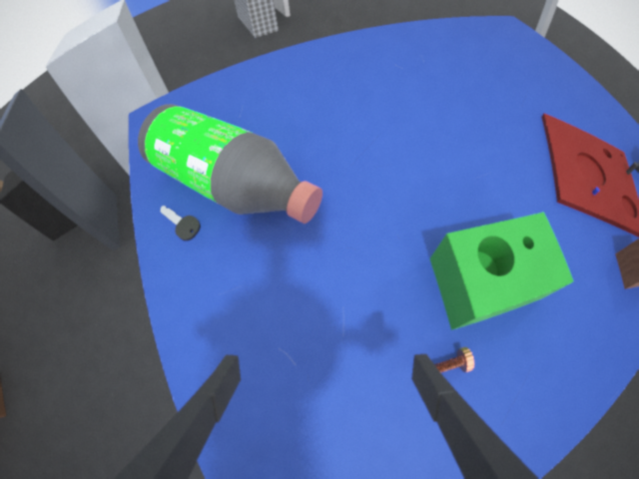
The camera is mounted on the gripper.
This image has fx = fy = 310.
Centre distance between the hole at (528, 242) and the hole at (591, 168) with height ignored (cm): 21
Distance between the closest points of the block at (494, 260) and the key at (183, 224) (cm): 21
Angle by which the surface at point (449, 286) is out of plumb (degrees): 0
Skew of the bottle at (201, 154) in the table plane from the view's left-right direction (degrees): 32
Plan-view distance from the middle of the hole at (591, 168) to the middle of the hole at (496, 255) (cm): 24
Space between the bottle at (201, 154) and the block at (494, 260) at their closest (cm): 10
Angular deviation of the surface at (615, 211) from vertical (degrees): 90
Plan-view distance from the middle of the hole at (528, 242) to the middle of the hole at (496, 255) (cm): 3
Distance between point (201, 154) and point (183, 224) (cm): 8
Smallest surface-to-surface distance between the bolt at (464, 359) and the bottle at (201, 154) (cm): 14
